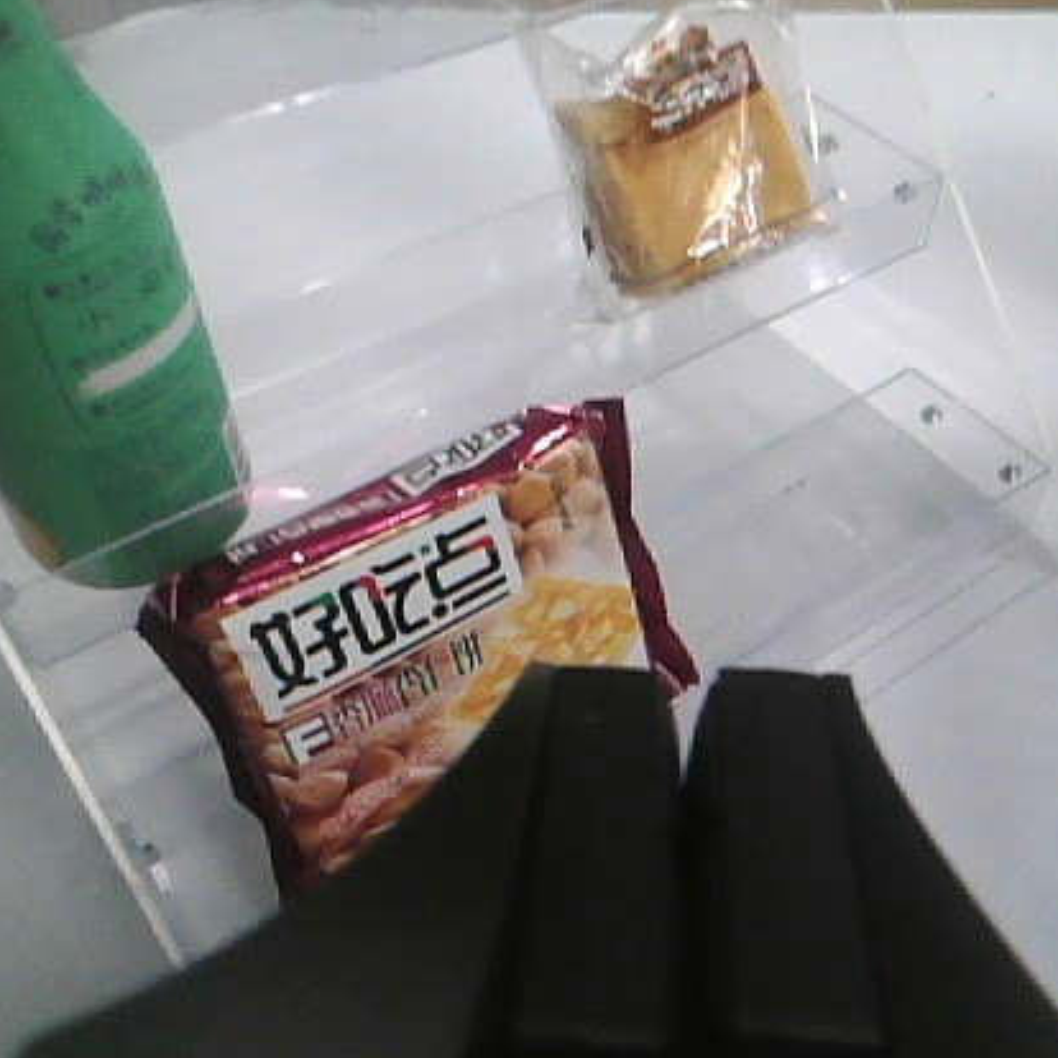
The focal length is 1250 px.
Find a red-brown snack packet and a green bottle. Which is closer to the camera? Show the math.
Red-brown snack packet: at (348, 640), depth: about 33.9 cm
Green bottle: at (26, 249), depth: about 27.8 cm
Comparison: 27.8 < 33.9
Answer: green bottle
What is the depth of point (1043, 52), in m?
0.808
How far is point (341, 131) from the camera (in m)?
0.728
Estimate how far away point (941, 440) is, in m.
0.549
